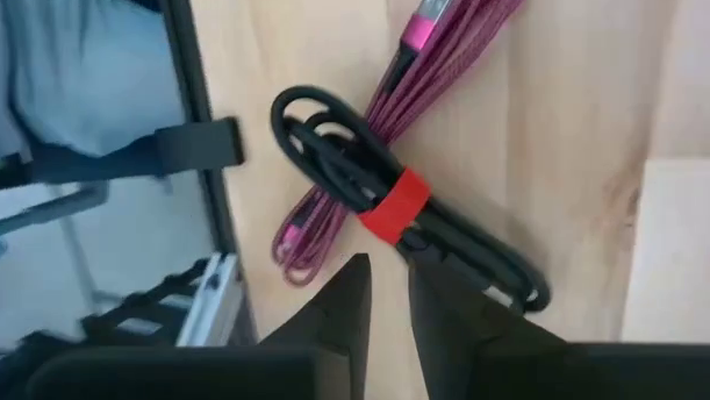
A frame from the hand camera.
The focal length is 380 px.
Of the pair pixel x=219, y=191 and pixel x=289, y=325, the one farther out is pixel x=219, y=191.
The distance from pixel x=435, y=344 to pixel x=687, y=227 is 11.5 centimeters.
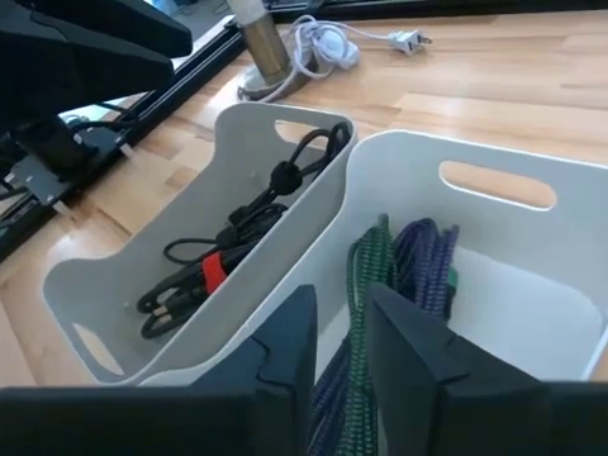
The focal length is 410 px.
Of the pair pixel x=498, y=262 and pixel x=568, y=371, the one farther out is pixel x=498, y=262.
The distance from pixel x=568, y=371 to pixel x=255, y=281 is 15.0 centimeters.
